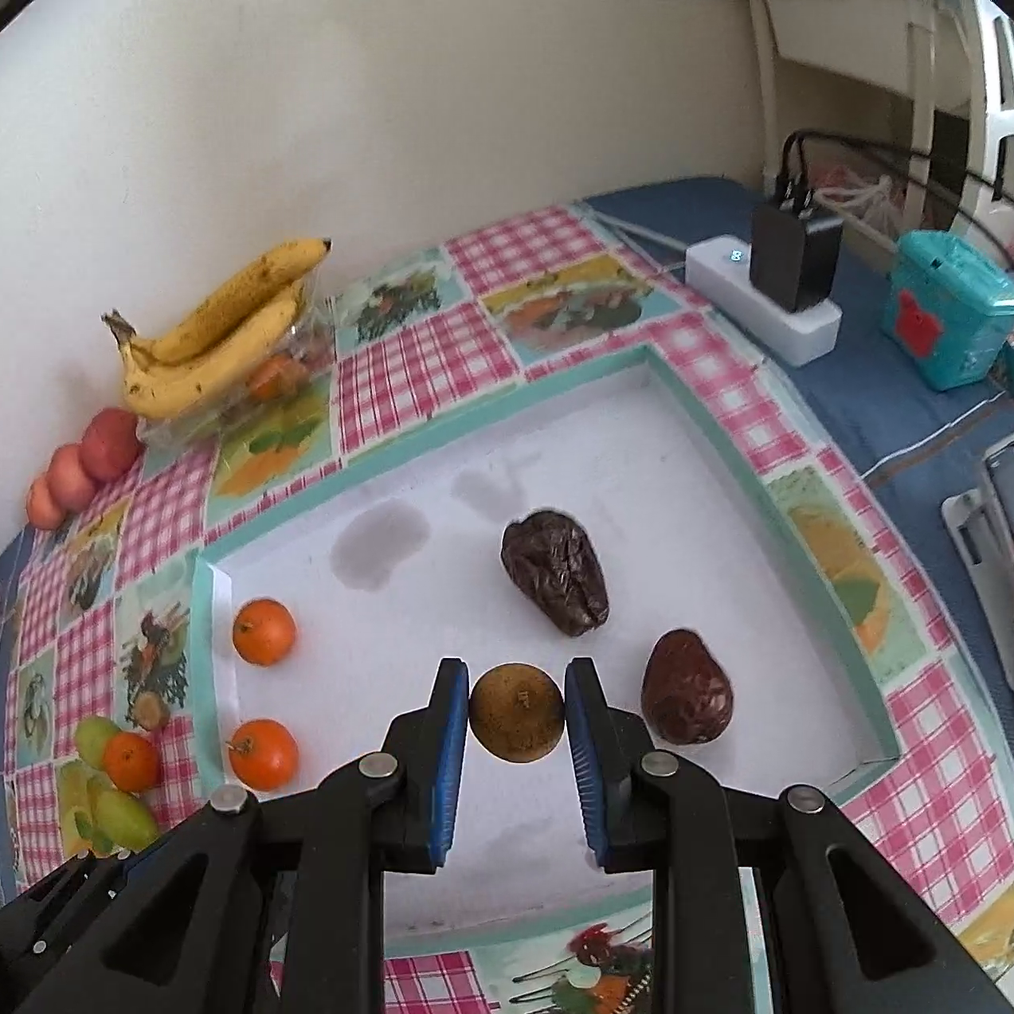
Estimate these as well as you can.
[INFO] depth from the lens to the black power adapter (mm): 192
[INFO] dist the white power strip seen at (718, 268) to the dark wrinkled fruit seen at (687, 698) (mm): 275
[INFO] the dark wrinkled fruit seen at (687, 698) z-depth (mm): 158
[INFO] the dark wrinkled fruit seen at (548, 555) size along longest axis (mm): 53
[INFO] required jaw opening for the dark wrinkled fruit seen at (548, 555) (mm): 34
